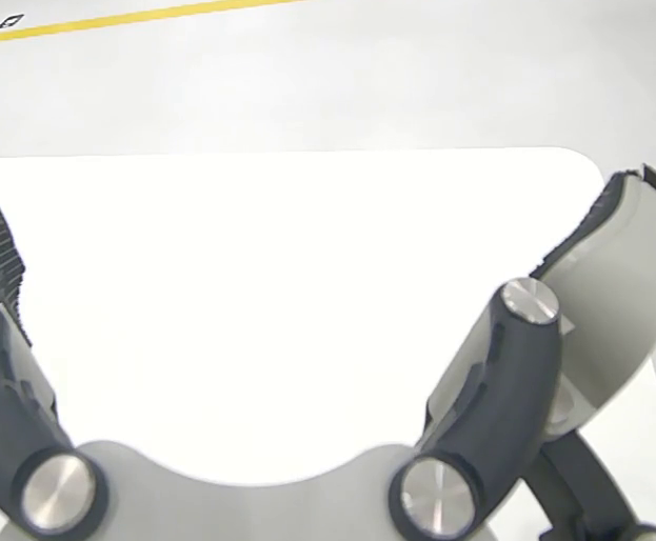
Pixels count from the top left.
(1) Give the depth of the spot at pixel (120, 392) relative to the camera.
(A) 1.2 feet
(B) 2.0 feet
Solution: (A) 1.2 feet
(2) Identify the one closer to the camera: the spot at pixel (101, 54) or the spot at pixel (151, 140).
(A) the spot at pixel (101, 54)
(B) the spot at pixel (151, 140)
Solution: (B) the spot at pixel (151, 140)
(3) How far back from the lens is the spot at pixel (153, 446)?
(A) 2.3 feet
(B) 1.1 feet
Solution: (B) 1.1 feet
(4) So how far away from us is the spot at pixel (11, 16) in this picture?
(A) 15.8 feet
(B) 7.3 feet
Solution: (B) 7.3 feet
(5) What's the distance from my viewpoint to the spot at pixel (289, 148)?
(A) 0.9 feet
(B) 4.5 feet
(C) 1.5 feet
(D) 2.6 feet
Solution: (B) 4.5 feet
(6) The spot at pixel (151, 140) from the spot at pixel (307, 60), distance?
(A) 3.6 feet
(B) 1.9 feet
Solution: (B) 1.9 feet
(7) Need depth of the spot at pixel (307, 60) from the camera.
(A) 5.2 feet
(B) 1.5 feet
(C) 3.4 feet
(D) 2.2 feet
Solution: (A) 5.2 feet
